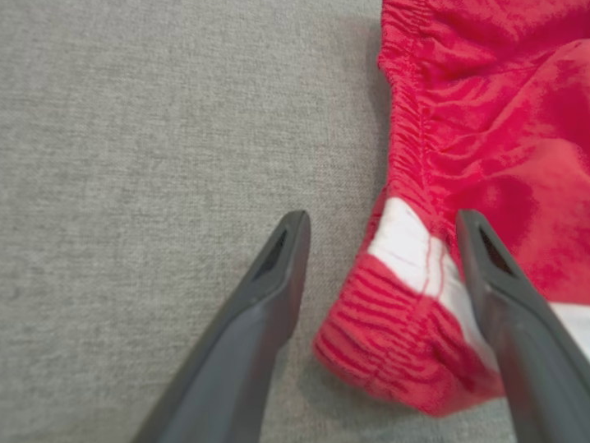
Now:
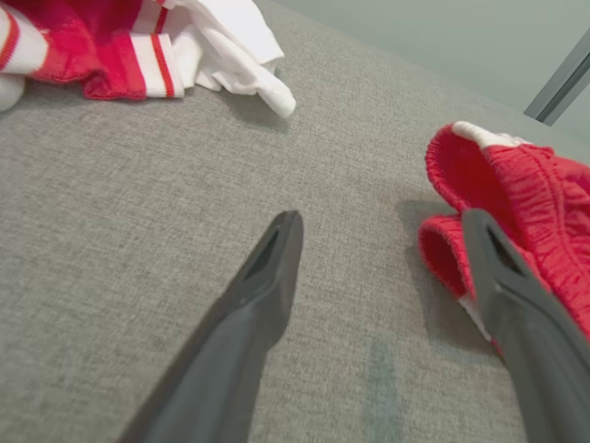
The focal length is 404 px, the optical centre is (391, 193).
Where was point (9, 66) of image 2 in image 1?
out of view
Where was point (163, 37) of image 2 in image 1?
out of view
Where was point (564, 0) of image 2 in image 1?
out of view
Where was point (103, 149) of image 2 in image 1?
out of view
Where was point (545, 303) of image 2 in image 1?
on the gripper
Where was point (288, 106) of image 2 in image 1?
out of view
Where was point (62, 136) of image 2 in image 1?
out of view
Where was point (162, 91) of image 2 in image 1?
out of view
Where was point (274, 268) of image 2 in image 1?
on the gripper
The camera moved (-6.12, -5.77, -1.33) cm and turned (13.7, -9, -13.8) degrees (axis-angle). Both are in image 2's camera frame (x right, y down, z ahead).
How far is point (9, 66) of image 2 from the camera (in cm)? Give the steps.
Same point in image 1: out of view, so can't triangulate
Depth ≈ 13.7 cm
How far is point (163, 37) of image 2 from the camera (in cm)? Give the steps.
Same point in image 1: out of view, so can't triangulate
Depth ≈ 18.8 cm
